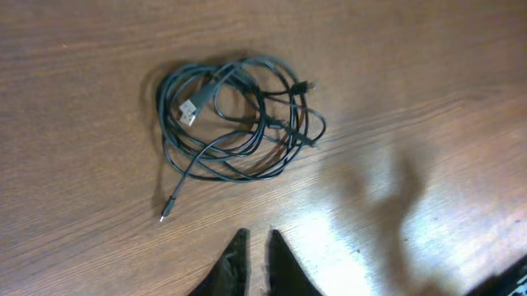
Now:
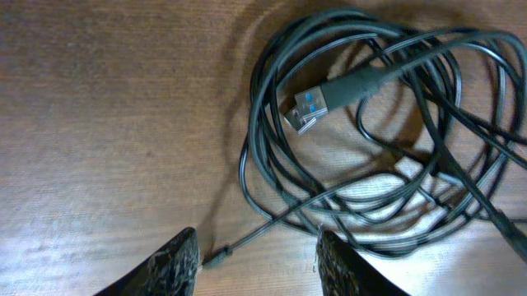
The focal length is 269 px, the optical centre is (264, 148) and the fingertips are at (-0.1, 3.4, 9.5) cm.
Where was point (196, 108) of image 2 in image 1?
[133, 129]
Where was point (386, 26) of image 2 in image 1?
[210, 66]
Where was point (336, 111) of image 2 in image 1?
[206, 110]
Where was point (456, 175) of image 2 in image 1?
[277, 123]
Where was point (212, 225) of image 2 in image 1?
[162, 192]
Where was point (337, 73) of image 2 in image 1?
[197, 92]
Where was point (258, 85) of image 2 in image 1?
[160, 108]
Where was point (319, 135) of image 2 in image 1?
[202, 124]
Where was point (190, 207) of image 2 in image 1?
[145, 184]
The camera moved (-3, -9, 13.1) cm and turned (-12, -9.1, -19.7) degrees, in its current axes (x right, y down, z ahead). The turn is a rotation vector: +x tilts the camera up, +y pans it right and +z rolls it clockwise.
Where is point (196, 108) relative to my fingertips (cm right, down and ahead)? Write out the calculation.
In image 1: (133, 129)
Lens distortion: small
Corrected for the turn = (133, 129) rotated by (12, 9.1, 19.7) degrees = (200, 38)
Shift in y = 38 - 108 = -70 px
Pixels from centre = 38 - 148 = -110 px
Depth = (focal length * move down - pixels from centre * move ahead) / shift = (269 * (-9) - (-110) * 13.1) / (-70) = (-2421 - (-1441)) / (-70) = -980 / (-70) = 14.0 cm
Right of the camera = (x - centre x) * depth / focal length = (196 - 264) * 14.0 / 269 = -3.5 cm
Down from the camera = (y - centre y) * depth / focal length = (108 - 148) * 14.0 / 269 = -2.1 cm
From the fingertips = (right, down, depth) - fingertips = (-3.5, -2.1, 14.0) - (-0.1, 3.4, 9.5) = (-3.4, -5.5, 4.5) cm
If I closed now, would that point be between the fingertips? no
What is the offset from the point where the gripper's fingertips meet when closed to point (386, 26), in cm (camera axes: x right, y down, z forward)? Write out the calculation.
In image 1: (210, 66)
Lens distortion: small
Corrected for the turn = (210, 66) rotated by (12, 9.1, 19.7) degrees = (293, -6)
Shift in x = 293 - 386 = -93 px
Pixels from centre = 293 - 264 = 29 px
Depth = (focal length * move right - pixels from centre * move ahead) / shift = (269 * (-3) - 29 * 13.1) / (-93) = (-807 - 379.9) / (-93) = -1186.9 / (-93) = 12.8 cm
Right of the camera = (x - centre x) * depth / focal length = (386 - 264) * 12.8 / 269 = 5.8 cm
Down from the camera = (y - centre y) * depth / focal length = (26 - 148) * 12.8 / 269 = -5.8 cm
From the fingertips = (right, down, depth) - fingertips = (5.8, -5.8, 12.8) - (-0.1, 3.4, 9.5) = (5.9, -9.2, 3.3) cm
If I closed now, would that point be between the fingertips? no
